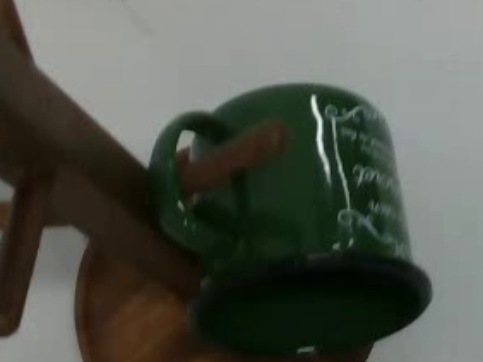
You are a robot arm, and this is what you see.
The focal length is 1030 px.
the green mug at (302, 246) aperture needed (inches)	3
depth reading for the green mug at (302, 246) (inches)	14
